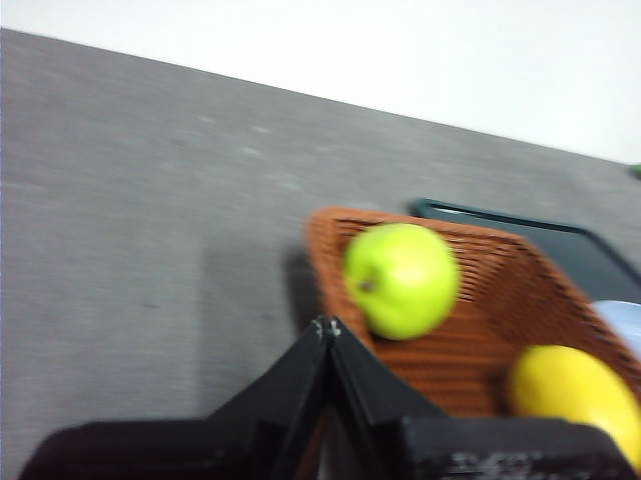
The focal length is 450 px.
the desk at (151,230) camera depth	0.345 m
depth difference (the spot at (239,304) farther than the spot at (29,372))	0.082 m
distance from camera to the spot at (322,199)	0.467 m
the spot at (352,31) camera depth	0.715 m
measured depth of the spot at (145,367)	0.247 m
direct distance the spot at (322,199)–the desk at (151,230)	0.179 m
